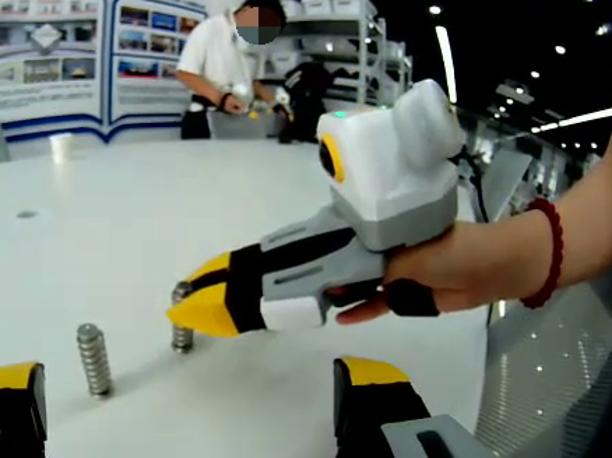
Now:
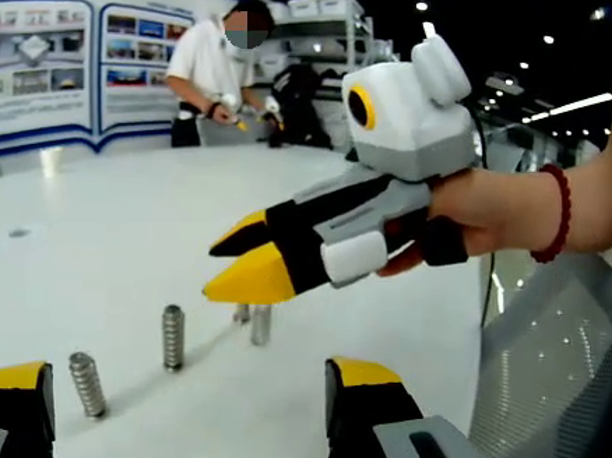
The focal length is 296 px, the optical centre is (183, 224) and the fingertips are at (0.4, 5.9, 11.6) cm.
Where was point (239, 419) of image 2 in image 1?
[247, 405]
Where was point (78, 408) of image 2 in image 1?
[83, 386]
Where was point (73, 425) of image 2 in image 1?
[77, 403]
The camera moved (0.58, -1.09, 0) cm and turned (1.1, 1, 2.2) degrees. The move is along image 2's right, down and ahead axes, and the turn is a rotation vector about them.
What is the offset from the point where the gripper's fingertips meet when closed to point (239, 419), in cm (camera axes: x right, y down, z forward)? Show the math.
In image 1: (247, 405)
Lens distortion: large, but it has little effect on this depth
Without the rotation = (247, 405) rotated by (-1.1, -1, -2.2) degrees = (249, 410)
Shift in x = 249 - 239 = 10 px
Pixels from centre = 249 - 183 = 66 px
Depth = (focal length * move right - pixels from centre * move ahead) / shift = (296 * 0.58 - 66 * 0) / 10 = (171.68 - 0) / 10 = 171.68 / 10 = 17.2 cm
Right of the camera ≈ 3.9 cm
Down from the camera ≈ 13.6 cm
From the fingertips = (right, down, depth) - fingertips = (3.9, 13.6, 17.2) - (0.4, 5.9, 11.6) = (3.5, 7.7, 5.6) cm
Would the fingertips close on that exact spot? no
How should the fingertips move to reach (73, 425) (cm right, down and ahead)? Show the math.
In image 1: (77, 403)
Lens distortion: too large to triangulate
Depth by eye ≈ 15.5 cm
Right of the camera ≈ -7.4 cm
Down from the camera ≈ 13.4 cm
From the fingertips = (right, down, depth) - fingertips = (-7.4, 13.4, 15.5) - (0.4, 5.9, 11.6) = (-7.8, 7.5, 3.9) cm
Would the fingertips close on that exact spot? no
